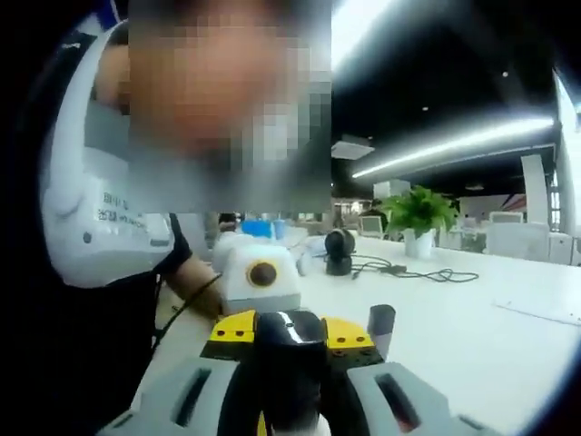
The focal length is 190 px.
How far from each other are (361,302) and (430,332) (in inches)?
6.95

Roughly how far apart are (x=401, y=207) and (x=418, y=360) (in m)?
0.695

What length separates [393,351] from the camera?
7.95 inches

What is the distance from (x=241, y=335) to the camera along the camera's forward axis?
75 mm

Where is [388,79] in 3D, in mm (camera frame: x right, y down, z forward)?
(1167, -1887, 1765)

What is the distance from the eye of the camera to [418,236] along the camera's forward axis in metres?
0.720

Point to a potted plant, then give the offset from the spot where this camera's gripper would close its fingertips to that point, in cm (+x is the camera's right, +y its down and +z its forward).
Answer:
(418,213), offset (48.3, -9.8, 55.6)

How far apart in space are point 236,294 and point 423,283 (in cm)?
50.6

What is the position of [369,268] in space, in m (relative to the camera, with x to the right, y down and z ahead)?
(0.260, 0.162, 0.662)

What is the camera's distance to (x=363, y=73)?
69.28 inches

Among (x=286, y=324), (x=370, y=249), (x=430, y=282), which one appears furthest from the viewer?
(x=370, y=249)

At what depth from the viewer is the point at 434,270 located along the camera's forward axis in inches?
21.69

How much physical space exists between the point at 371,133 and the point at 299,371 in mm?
3994

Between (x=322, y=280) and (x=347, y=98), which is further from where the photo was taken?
(x=347, y=98)

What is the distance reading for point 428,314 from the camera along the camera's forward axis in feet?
0.925

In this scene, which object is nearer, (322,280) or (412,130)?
(322,280)

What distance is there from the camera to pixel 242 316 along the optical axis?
0.095m

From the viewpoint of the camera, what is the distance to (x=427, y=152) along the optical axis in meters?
3.198
